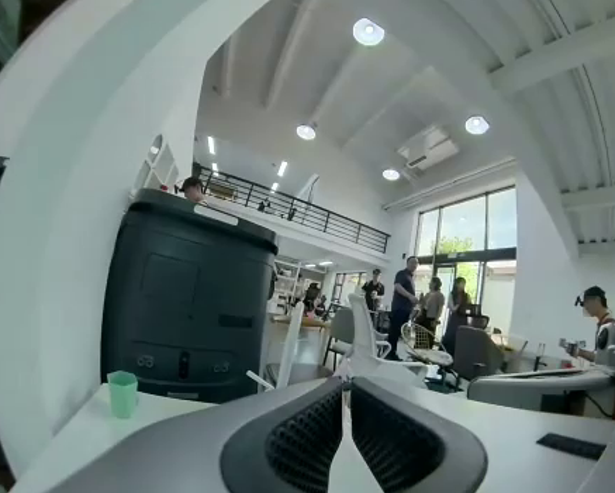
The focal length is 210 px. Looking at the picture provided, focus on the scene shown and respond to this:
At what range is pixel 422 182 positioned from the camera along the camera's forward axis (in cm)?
604.0

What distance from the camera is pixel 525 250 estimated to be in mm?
3080

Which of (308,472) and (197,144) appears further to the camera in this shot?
(197,144)

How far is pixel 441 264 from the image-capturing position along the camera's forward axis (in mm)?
5439

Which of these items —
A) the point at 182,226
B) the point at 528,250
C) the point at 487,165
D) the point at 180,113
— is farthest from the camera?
the point at 487,165

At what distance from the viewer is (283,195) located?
6458 mm

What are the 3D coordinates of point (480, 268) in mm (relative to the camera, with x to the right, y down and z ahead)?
(4351, 427, 4299)

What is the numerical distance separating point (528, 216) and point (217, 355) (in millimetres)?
5678

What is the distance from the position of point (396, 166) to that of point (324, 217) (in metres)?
2.86

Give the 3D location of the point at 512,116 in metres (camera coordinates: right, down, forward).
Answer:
(1.527, -1.116, 1.103)

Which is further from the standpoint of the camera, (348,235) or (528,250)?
(348,235)

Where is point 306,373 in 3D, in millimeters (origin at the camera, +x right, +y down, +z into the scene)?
(-25, 685, 1028)

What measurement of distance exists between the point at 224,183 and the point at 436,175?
242.98 inches

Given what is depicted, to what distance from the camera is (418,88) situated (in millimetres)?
3815

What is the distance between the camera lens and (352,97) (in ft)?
15.61

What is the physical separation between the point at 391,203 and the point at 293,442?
7.84 m

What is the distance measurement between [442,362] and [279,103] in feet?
21.70

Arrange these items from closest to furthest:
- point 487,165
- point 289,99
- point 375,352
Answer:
point 375,352
point 487,165
point 289,99

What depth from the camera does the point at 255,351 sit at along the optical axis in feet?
2.33

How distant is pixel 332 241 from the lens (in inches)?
259.80

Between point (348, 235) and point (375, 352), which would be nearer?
point (375, 352)

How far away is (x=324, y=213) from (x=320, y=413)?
679.8cm

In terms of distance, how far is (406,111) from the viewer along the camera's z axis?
178.78 inches
